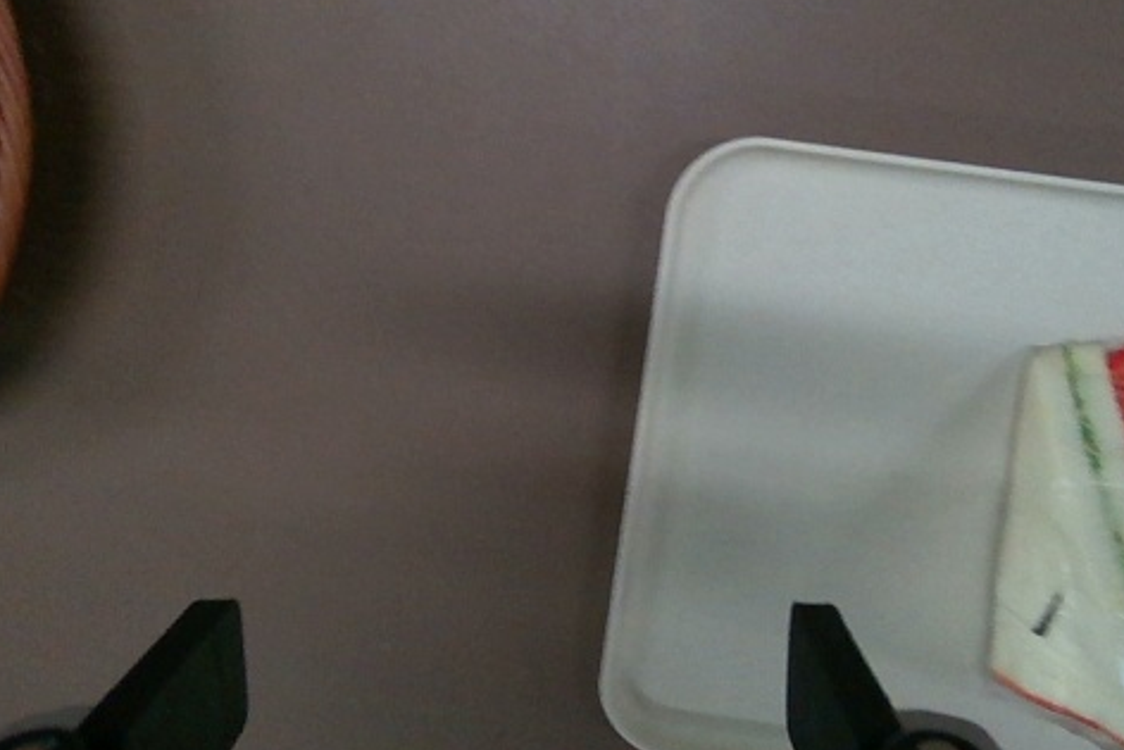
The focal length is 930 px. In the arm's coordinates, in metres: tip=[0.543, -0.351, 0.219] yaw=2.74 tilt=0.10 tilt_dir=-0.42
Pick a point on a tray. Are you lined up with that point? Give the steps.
Tray: pixel (827, 427)
Where the gripper would land: (612, 358)
Error right in the picture ≈ 0.087 m
Error up in the picture ≈ -0.027 m
Picture right, in the arm's axes = (cos(yaw), sin(yaw)) = (cos(2.74), sin(2.74)) = (-0.920, 0.391)
Picture up, in the arm's axes = (-sin(yaw), cos(yaw)) = (-0.391, -0.920)
Move = error right × picture right + error up × picture up = 0.087 × (-0.920, 0.391) + (-0.027) × (-0.391, -0.920) = (-0.069, 0.059) m
Goal = tip + move = (0.543, -0.351) + (-0.069, 0.059) = (0.474, -0.292) m
Length of the move = √((-0.069)² + 0.059²) = 0.091 m
Lined up (within 0.02 m)? 0.091 ≥ 0.02, so no
